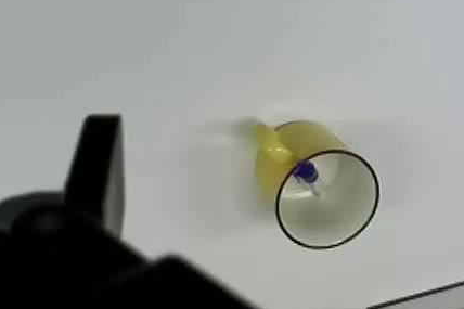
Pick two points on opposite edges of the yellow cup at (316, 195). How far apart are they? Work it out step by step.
Actual span ≈ 11.7 cm
Edge pixels: (315, 122), (318, 248)
Span in pixels = √((318 - 315)² + (248 - 122)²) = 126 px
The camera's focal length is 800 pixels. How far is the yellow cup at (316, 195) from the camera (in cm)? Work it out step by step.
Depth = focal length × actual span / span in pixels = 800 × 11.7 / 126 = 74.3 cm
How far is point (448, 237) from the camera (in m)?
0.844
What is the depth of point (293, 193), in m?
0.764
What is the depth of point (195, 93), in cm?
73.8
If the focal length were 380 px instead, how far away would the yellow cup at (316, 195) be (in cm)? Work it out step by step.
Depth = focal length × actual span / span in pixels = 380 × 11.7 / 126 = 35.3 cm
